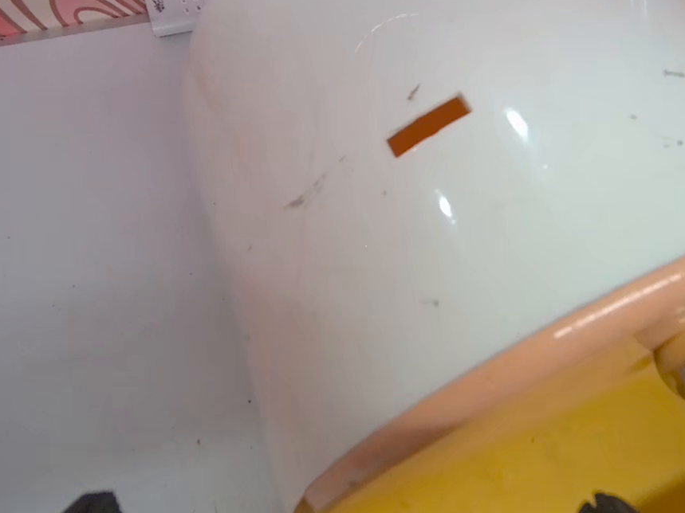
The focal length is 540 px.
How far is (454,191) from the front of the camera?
13.0 cm

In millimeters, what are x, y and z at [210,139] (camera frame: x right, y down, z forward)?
(-48, -41, 194)

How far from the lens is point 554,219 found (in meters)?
0.121

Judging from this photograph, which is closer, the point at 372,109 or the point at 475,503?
the point at 372,109

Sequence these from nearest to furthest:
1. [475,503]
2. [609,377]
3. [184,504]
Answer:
[609,377]
[475,503]
[184,504]

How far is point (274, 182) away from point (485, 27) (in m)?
0.073

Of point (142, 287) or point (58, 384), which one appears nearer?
point (58, 384)

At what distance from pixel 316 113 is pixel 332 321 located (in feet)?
0.188

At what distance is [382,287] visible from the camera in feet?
0.440

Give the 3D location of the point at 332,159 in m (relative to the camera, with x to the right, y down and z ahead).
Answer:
(-0.003, -0.026, 0.149)

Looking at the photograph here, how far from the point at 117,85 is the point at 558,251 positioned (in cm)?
43.5

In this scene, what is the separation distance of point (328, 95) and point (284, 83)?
0.064ft

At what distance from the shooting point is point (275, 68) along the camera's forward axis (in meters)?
0.169

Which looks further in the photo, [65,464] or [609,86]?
[65,464]

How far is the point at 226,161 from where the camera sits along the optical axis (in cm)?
18.4

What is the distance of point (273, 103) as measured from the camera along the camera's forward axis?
0.549 ft

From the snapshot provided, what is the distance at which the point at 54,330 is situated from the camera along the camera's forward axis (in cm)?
35.3

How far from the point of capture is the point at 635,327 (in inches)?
4.55

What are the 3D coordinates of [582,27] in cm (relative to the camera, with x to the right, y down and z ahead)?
(6.5, -5.8, 14.1)

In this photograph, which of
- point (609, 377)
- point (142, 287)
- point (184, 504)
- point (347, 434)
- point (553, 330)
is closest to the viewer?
point (553, 330)

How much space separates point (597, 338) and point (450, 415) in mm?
35

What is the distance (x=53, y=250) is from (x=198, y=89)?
0.236 m

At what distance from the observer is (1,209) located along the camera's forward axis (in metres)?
0.392
